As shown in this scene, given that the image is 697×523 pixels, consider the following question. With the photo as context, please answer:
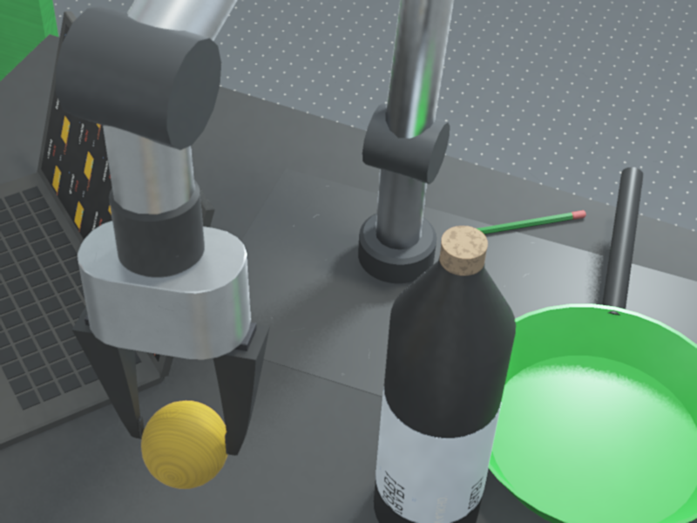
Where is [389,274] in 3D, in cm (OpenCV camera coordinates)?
(4.0, 1.2, 117.2)

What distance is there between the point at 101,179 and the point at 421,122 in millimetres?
305

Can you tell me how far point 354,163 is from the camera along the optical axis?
1307mm

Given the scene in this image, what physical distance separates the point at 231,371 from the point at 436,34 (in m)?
0.411

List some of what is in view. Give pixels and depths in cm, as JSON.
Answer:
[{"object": "ball", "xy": [184, 444], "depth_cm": 76.5}, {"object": "pan", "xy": [601, 404], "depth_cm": 108.7}, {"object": "bottle", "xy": [443, 387], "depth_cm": 83.1}, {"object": "pencil", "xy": [532, 222], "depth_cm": 124.3}]

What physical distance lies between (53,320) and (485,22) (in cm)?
181.6

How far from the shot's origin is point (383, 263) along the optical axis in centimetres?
116.5

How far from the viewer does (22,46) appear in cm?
224.0

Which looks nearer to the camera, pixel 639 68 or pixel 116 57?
pixel 116 57

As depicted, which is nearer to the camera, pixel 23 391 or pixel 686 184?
pixel 23 391

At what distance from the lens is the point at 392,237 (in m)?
1.159

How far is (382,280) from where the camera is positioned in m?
1.181

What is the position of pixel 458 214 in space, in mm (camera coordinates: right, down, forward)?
(114, -48, 1257)

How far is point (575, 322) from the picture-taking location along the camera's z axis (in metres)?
1.117

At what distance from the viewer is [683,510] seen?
1.002 metres

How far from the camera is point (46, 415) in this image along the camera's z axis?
104.9 cm

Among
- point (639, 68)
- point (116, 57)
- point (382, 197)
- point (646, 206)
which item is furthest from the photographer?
point (639, 68)

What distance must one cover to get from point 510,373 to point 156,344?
48.5 centimetres
